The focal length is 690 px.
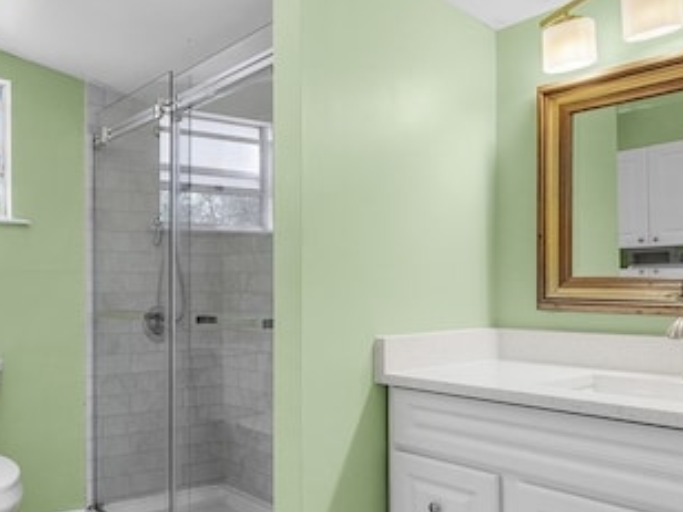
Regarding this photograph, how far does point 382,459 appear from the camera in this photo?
2.09 m

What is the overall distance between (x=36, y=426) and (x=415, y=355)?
183 centimetres

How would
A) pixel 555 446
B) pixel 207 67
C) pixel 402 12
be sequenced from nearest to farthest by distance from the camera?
pixel 555 446, pixel 402 12, pixel 207 67

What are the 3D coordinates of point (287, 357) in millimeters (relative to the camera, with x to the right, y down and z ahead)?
(-155, 282, 1902)

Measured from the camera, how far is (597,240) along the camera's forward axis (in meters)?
2.33

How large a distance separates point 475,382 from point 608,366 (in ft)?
1.80

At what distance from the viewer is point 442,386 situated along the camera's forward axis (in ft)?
6.26

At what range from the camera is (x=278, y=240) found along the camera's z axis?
6.39 feet

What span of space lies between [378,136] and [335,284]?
0.47m

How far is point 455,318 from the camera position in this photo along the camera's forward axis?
238cm

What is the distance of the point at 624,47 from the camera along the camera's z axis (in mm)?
2290

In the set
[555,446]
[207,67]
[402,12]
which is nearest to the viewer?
[555,446]

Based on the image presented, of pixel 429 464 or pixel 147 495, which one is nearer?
pixel 429 464

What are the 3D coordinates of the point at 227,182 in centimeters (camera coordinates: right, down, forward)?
(-45, -28, 265)

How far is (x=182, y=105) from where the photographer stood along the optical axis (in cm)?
267

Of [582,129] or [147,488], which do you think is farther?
[147,488]

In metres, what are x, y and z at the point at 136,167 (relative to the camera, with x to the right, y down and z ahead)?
(-0.91, -0.39, 2.95)

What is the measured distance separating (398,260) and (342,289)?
0.25 meters

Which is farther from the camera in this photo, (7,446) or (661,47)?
(7,446)

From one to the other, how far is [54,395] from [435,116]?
206 cm

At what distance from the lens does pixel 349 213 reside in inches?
79.0

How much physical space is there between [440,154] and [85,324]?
6.01 ft

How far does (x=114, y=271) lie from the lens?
3.05 m
